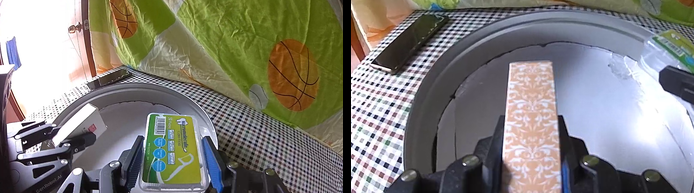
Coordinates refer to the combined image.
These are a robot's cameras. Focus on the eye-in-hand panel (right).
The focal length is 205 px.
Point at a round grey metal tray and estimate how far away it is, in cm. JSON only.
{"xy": [426, 109], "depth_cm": 15.2}
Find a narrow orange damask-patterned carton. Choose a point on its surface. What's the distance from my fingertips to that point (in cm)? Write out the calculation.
Where the fingertips would meet: at (530, 123), depth ≈ 13.1 cm
Narrow orange damask-patterned carton: at (532, 126), depth ≈ 9.1 cm
Ahead = object depth − fingertip depth = 9.1 − 13.1 = -4.0 cm
Right of the fingertips ≈ 0.1 cm
Down from the fingertips ≈ -0.9 cm
Total distance = √(ahead² + right² + down²) = √((-4.0)² + 0.1² + (-0.9)²) = 4.1 cm
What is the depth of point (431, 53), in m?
0.283
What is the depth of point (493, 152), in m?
0.083
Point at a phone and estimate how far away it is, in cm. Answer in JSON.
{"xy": [411, 47], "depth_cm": 28.3}
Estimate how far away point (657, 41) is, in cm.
12.7
